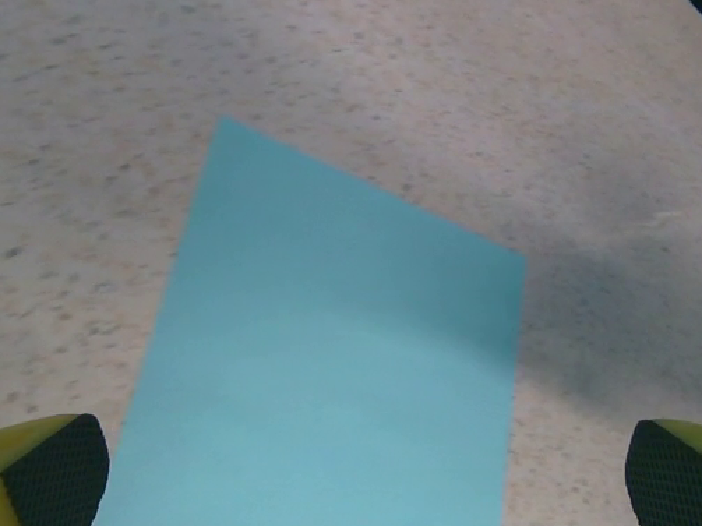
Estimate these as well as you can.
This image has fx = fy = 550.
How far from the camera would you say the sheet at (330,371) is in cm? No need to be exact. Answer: 24 centimeters
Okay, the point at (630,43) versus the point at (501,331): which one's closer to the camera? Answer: the point at (501,331)
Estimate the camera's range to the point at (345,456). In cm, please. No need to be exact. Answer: 24 centimeters
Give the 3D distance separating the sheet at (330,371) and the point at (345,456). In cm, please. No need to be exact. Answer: 4 centimeters
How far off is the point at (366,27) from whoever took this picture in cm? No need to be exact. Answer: 29 centimeters
